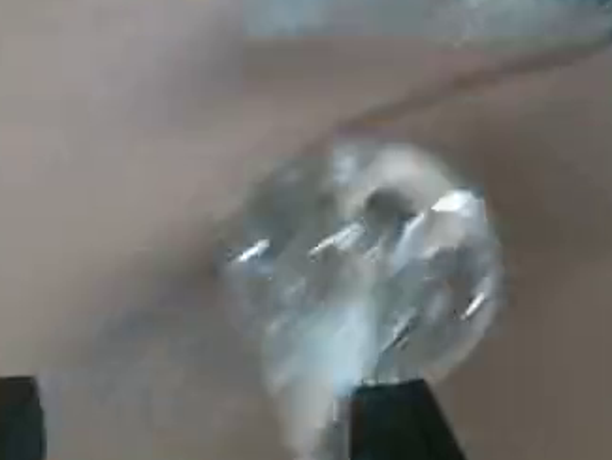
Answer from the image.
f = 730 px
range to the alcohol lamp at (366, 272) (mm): 265
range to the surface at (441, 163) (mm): 253
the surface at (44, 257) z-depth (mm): 269
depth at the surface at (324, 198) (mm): 258
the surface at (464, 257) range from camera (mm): 263
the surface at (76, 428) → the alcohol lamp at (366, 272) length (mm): 131
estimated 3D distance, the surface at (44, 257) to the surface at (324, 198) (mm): 107
